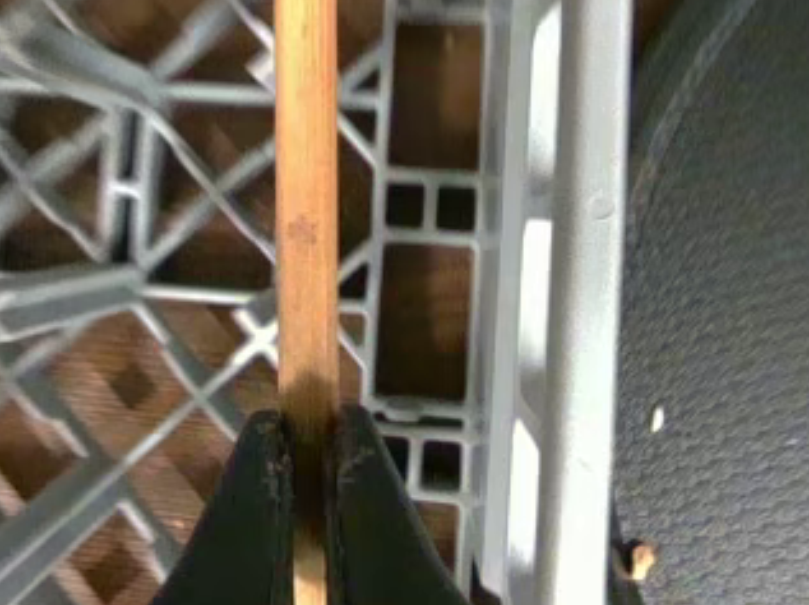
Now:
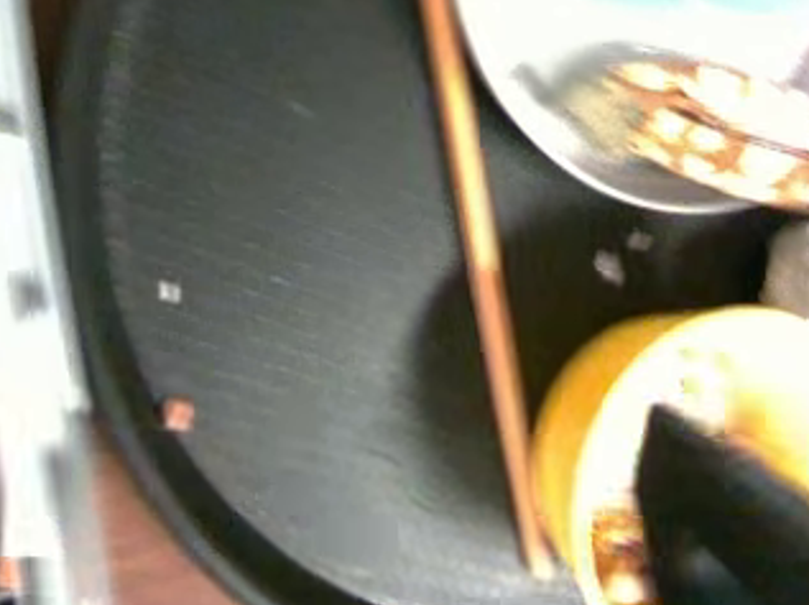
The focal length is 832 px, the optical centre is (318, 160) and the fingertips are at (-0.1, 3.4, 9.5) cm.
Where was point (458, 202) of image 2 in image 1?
out of view
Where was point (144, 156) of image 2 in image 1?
[659, 262]
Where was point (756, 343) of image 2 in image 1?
out of view
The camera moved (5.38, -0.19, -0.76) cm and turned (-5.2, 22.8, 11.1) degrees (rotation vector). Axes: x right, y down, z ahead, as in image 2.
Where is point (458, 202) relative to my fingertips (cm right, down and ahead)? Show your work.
In image 1: out of view, so can't triangulate
Depth ≈ 28.3 cm
Right of the camera = (x - centre x) × depth / focal length = (458 - 318) × 28.3 / 832 = 4.8 cm
Down from the camera = (y - centre y) × depth / focal length = (202 - 160) × 28.3 / 832 = 1.4 cm
From the fingertips = (right, down, depth) - fingertips = (4.8, 1.4, 28.3) - (-0.1, 3.4, 9.5) = (4.9, -2.0, 18.8) cm
Would closing now pinch that exact spot? no
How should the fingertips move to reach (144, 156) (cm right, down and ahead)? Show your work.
In image 1: (659, 262)
Lens distortion: small
Without the rotation = (659, 262) rotated by (5.2, -22.8, -11.1) degrees = (316, 149)
Shift in x = 316 - 144 = 172 px
Pixels from centre = 316 - 318 = -2 px
Depth = (focal length × move right - pixels from centre × move ahead) / shift = (832 × 5.38 - (-2) × (-0.76)) / 172 = (4476.16 - 1.52) / 172 = 4474.64 / 172 = 26.0 cm
Right of the camera = (x - centre x) × depth / focal length = (144 - 318) × 26.0 / 832 = -5.4 cm
Down from the camera = (y - centre y) × depth / focal length = (156 - 160) × 26.0 / 832 = -0.1 cm
From the fingertips = (right, down, depth) - fingertips = (-5.4, -0.1, 26.0) - (-0.1, 3.4, 9.5) = (-5.3, -3.5, 16.5) cm
Would closing now pinch that exact spot? no
